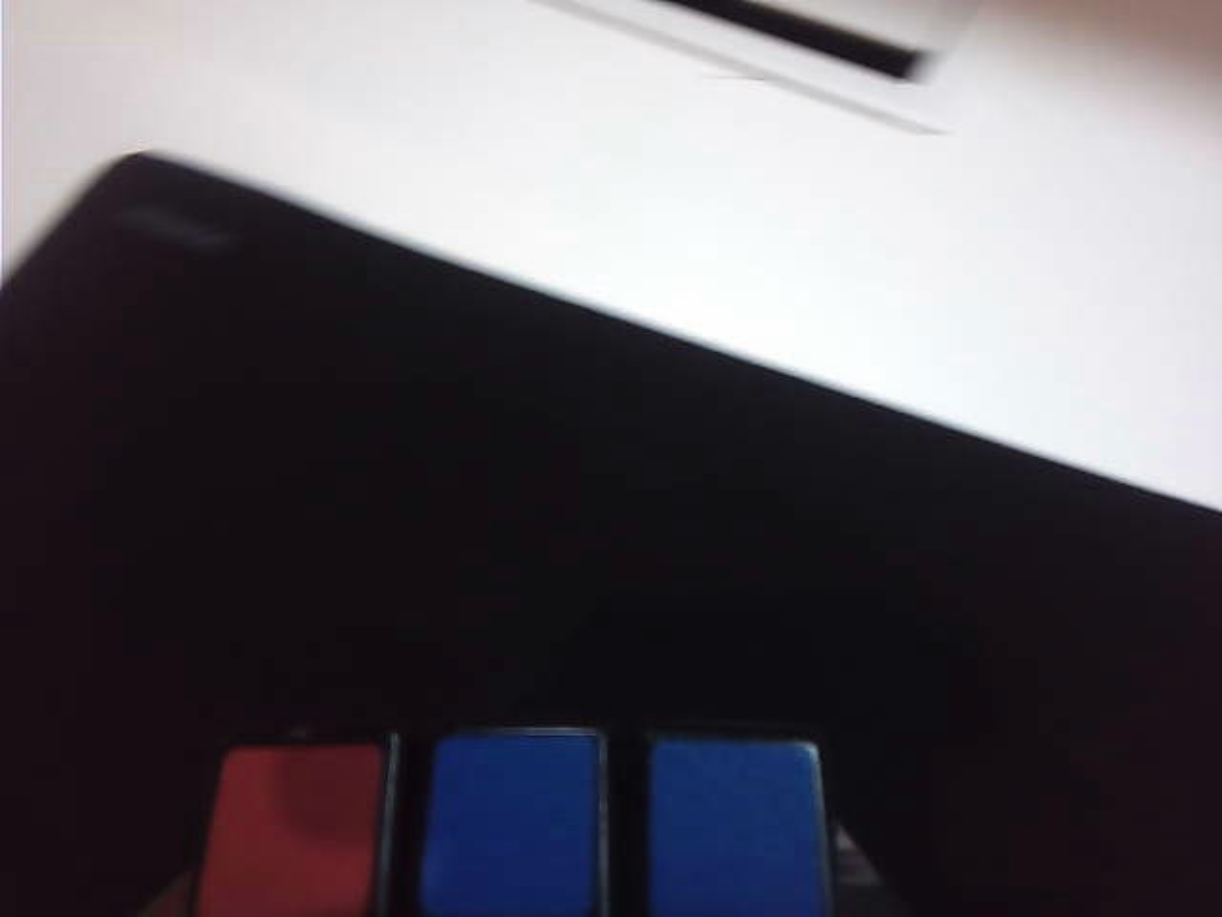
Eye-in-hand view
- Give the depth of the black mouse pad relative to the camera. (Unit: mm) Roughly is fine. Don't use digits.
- two hundred ten millimetres
